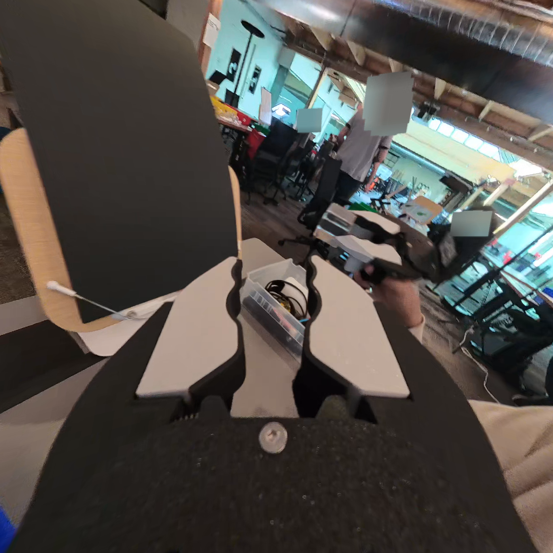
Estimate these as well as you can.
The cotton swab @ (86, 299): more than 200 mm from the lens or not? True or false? True.
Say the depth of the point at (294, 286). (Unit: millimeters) 670
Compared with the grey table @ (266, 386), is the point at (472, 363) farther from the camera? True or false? True.
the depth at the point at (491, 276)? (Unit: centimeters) 313.2
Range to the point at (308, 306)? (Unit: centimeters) 10.8
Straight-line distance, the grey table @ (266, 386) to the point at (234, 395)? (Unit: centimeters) 7.3
